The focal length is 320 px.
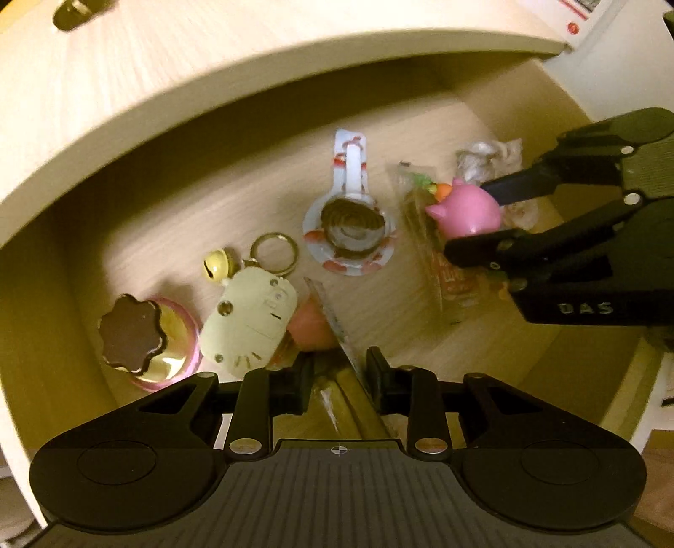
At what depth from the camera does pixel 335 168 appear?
214mm

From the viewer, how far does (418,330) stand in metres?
0.194

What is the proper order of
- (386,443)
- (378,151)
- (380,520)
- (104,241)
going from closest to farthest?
(380,520) < (386,443) < (104,241) < (378,151)

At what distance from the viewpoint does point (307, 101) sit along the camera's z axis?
231 mm

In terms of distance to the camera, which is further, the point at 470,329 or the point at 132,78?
the point at 470,329

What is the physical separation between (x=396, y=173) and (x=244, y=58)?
15.6 cm

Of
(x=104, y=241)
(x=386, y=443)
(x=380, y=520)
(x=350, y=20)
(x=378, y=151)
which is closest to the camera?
(x=380, y=520)

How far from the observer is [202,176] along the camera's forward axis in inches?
7.61

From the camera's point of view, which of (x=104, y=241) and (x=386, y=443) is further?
(x=104, y=241)

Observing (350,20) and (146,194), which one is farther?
(146,194)

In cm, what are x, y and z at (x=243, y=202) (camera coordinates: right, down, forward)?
(-6.3, -4.3, 19.2)

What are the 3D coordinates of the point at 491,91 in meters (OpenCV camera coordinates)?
(0.137, -0.163, 0.229)

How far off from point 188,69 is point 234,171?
0.125 m

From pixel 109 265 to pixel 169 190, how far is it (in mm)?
65

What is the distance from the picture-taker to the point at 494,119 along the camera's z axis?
0.808 feet

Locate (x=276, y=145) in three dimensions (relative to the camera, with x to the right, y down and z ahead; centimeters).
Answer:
(-4.7, -9.0, 21.2)

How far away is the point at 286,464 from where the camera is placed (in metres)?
0.053

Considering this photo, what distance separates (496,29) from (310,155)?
0.516 feet

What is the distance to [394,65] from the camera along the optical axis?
26.8 cm

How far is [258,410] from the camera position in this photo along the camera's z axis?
7.3cm

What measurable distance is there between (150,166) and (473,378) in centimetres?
23.4

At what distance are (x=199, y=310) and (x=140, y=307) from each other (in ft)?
0.126

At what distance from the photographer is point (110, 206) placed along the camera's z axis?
17.4 centimetres
